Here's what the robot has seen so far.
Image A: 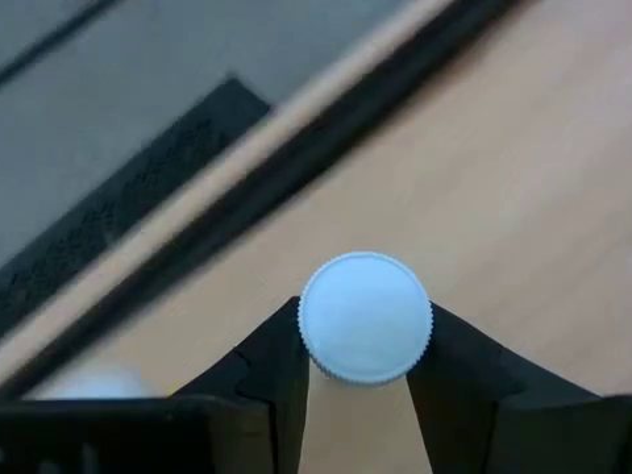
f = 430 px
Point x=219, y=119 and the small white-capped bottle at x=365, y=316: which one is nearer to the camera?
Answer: Measured from the camera, the closer of point x=219, y=119 and the small white-capped bottle at x=365, y=316 is the small white-capped bottle at x=365, y=316.
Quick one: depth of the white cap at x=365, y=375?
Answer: The camera's distance to the white cap at x=365, y=375 comes out to 3.1 inches.
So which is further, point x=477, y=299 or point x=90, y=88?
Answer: Out of point x=477, y=299 and point x=90, y=88, the one further from the camera is point x=90, y=88.
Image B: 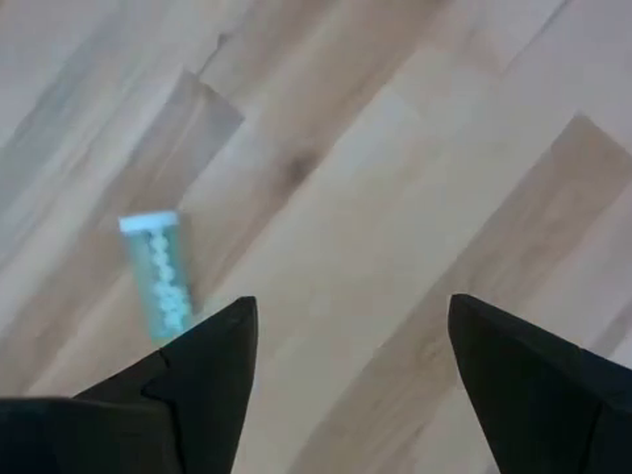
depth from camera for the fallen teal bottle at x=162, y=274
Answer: Looking through the camera, the fallen teal bottle at x=162, y=274 is about 8.1 inches away.
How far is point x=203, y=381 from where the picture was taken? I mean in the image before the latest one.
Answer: Along the camera's viewing axis, point x=203, y=381 is 2.5 inches out.
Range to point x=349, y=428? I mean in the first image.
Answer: From the lens, point x=349, y=428 is about 5.2 inches away.
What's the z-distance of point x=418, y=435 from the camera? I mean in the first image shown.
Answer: The distance from the camera to point x=418, y=435 is 5.1 inches.
